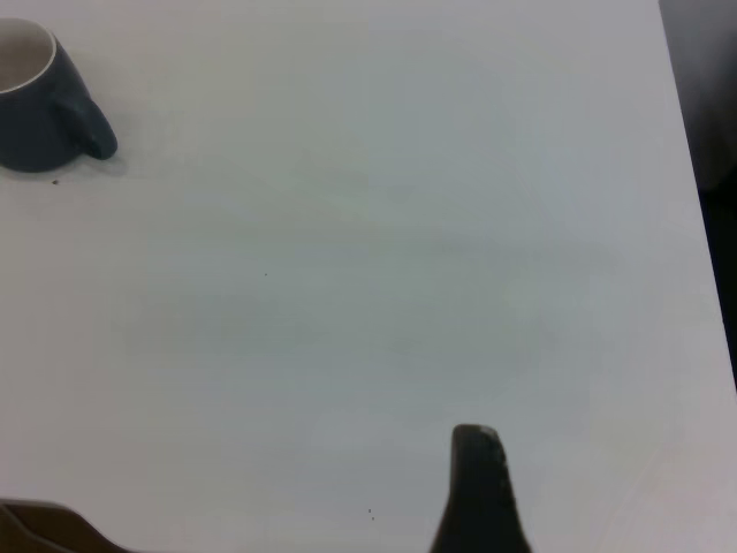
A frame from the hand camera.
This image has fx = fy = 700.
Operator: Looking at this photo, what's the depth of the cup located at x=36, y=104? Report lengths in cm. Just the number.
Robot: 49.8
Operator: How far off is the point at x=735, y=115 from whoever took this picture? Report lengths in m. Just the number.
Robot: 1.004
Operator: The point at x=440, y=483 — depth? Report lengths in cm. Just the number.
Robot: 45.2
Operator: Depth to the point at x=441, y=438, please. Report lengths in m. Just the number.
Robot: 0.466
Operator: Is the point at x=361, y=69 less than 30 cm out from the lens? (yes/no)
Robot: no
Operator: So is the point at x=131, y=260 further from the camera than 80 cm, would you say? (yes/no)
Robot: no
